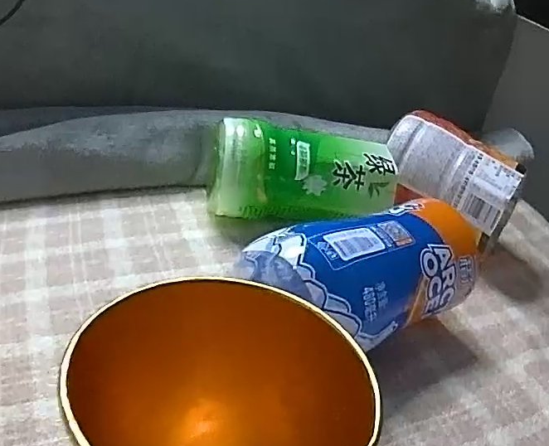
pink plaid blanket position in the image: (541, 443)
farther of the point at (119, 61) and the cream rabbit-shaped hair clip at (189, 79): Can't see any cream rabbit-shaped hair clip.
rolled grey blanket position in the image: (43, 162)
